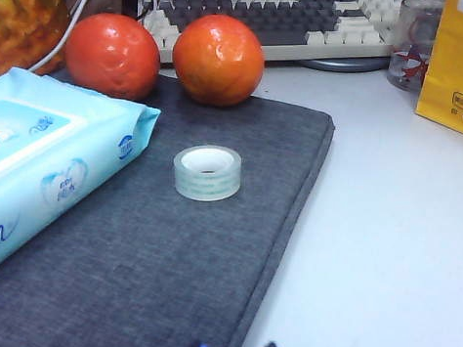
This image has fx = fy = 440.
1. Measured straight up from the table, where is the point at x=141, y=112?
5.5 centimetres
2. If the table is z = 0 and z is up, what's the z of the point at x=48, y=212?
4.2 centimetres
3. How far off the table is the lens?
22.0 centimetres
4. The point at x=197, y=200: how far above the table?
2.5 centimetres
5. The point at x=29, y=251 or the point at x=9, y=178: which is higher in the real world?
the point at x=9, y=178
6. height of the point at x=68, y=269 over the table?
2.7 centimetres
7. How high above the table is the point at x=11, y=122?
6.7 centimetres
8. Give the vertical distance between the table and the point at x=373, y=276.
0.0 centimetres
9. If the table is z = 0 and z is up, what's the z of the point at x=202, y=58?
7.6 centimetres
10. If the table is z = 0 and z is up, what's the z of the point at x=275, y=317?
0.0 centimetres
